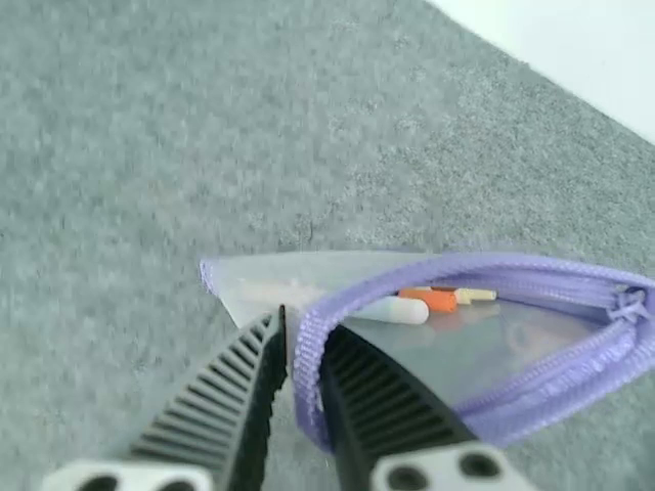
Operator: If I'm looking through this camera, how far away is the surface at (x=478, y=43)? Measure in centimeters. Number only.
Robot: 42.8
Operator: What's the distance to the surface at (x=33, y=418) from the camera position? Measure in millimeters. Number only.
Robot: 247
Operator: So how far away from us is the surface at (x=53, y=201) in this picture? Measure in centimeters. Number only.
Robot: 28.8
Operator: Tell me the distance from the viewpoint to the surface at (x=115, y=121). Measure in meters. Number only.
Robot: 0.315
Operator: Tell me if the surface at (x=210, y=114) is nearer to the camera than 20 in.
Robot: Yes.
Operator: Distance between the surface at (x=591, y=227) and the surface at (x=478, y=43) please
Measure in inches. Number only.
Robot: 7.6
